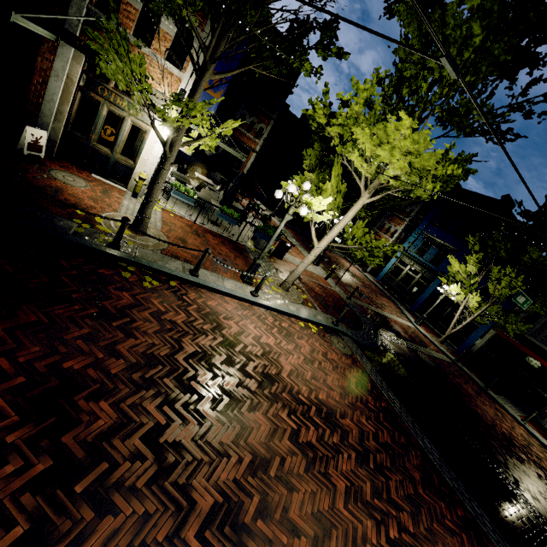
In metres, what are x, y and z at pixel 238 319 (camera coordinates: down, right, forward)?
(1.20, -0.91, 7.18)

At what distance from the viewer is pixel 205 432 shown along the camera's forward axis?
4.03 m

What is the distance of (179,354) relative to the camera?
16.5 feet

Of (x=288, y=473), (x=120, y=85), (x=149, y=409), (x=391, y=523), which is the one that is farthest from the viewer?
(x=120, y=85)

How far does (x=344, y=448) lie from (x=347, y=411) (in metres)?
1.16

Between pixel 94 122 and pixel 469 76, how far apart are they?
10363 millimetres

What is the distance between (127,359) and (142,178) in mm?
7280

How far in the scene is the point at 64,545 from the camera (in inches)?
95.0

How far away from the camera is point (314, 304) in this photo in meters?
11.1

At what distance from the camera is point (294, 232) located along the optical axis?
82.9 ft

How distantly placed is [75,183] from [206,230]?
179 inches

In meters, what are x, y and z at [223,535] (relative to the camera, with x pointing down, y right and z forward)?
(2.99, -0.57, 3.12)

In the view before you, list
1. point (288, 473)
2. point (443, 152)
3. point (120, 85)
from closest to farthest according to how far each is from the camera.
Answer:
point (288, 473)
point (120, 85)
point (443, 152)

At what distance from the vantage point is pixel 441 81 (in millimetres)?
6312

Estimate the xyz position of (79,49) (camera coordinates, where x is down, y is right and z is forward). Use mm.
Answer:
(-6343, -5494, 7762)

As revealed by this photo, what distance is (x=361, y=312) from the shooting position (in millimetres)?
14391

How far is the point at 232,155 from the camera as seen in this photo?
26266 millimetres

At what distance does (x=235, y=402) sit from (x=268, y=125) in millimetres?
26343

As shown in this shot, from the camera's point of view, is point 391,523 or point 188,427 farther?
point 391,523

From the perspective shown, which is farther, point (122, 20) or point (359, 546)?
point (122, 20)

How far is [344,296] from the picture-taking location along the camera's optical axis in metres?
14.9

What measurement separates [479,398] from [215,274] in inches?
573

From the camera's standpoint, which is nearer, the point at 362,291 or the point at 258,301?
the point at 258,301
